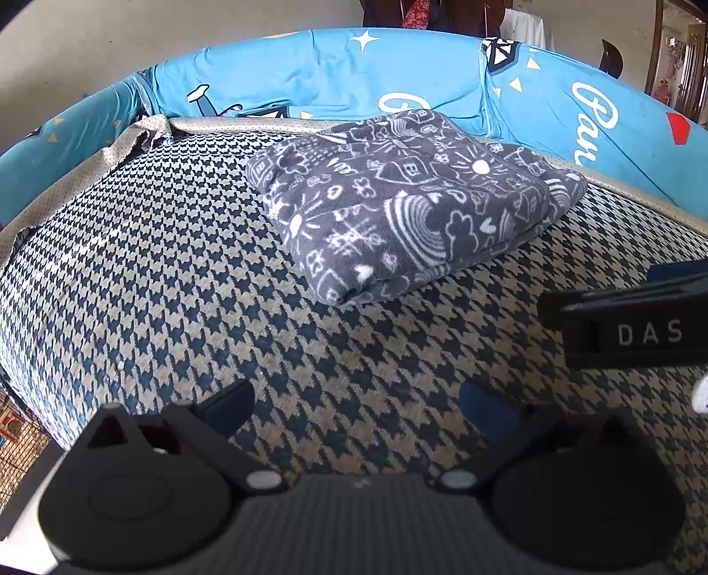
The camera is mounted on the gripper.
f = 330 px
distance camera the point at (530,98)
Roughly 35.9 cm
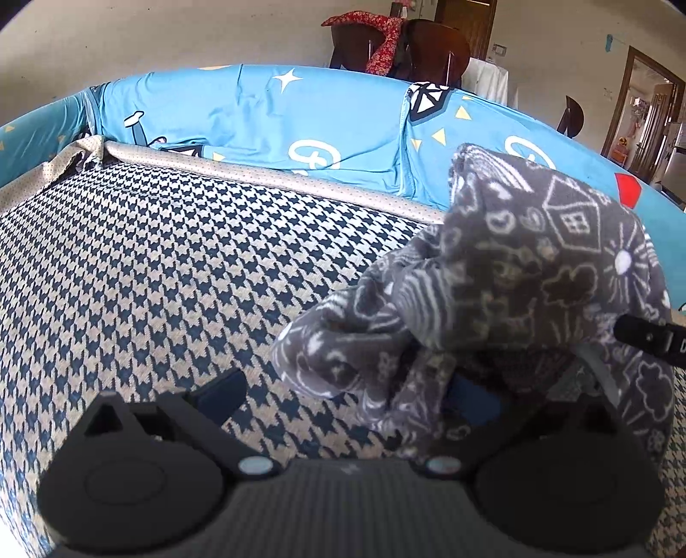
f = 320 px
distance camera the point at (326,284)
Roughly 28.7 cm
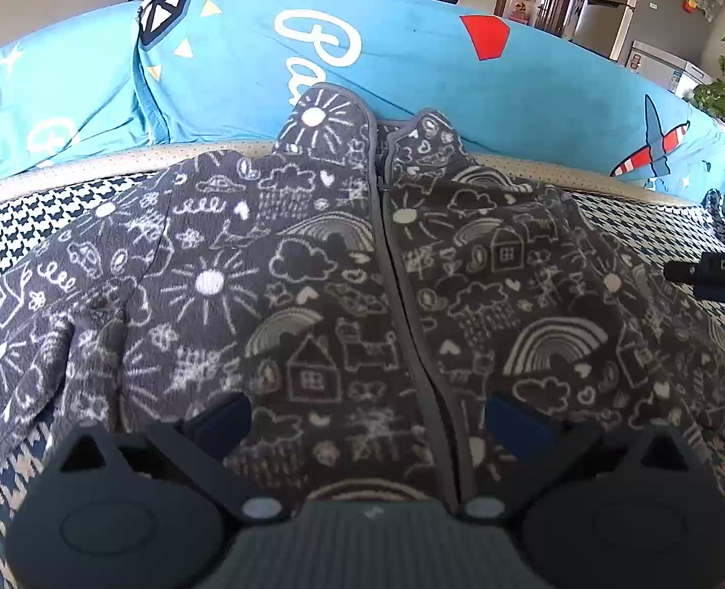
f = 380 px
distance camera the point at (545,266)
Roughly 24.1 cm
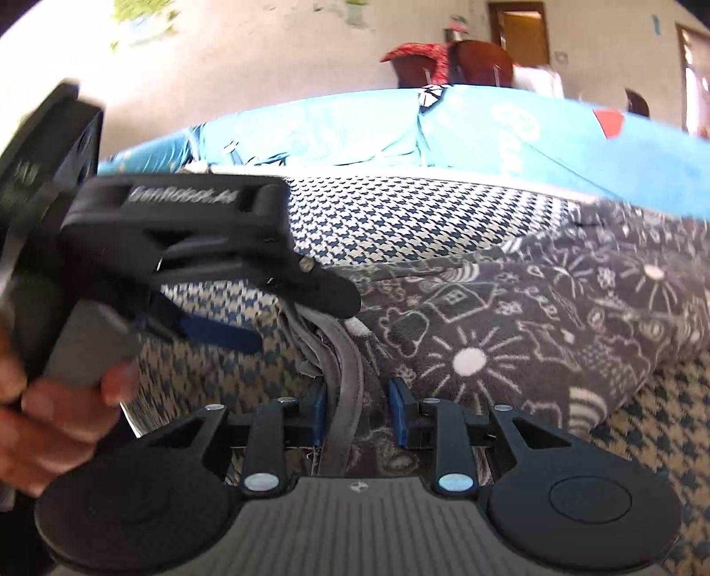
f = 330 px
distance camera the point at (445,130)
Roughly 50.9 cm
